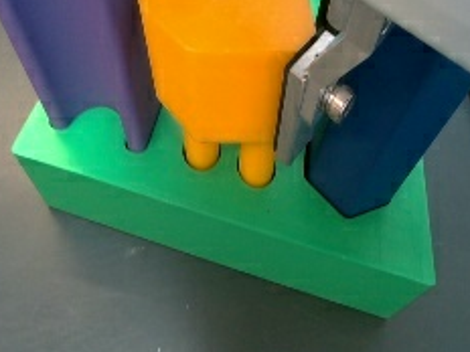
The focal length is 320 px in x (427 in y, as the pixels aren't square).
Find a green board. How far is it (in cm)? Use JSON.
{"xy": [379, 261], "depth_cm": 15.6}
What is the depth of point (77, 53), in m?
0.162
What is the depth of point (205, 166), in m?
0.174
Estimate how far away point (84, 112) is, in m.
0.189
